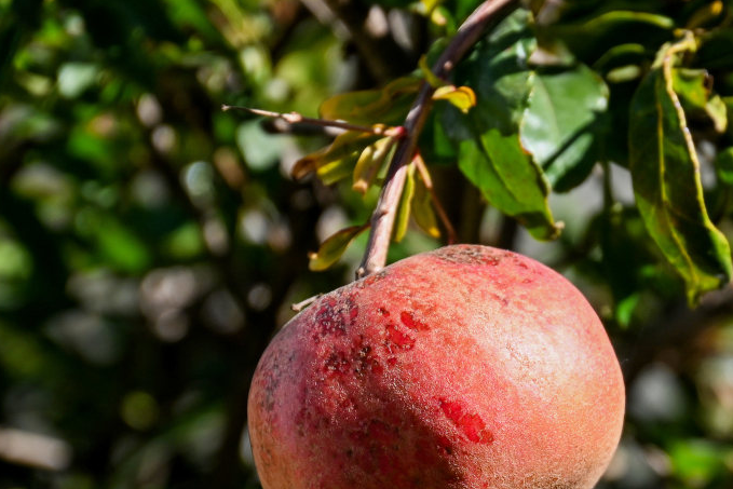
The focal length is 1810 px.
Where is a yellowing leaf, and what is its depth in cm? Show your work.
Position in the image: (675, 182)
Edges: (664, 48), (701, 291)
Apparent size = √((701 - 664)² + (291 - 48)²) = 246 px
Physical size ≈ 5.8 cm
Distance = focal length · physical size / apparent size = 1810 · 5.8 / 246 = 42.7 cm
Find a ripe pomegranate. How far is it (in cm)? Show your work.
Position in the image: (443, 429)
Edges: (252, 397), (611, 456)
Apparent size = √((611 - 252)² + (456 - 397)²) = 364 px
Physical size ≈ 7.8 cm
Distance = focal length · physical size / apparent size = 1810 · 7.8 / 364 = 38.8 cm
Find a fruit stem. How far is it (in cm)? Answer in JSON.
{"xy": [422, 110], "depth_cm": 42.5}
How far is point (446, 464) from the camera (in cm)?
38.3
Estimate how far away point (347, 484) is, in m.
0.38
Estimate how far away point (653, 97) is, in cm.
43.7
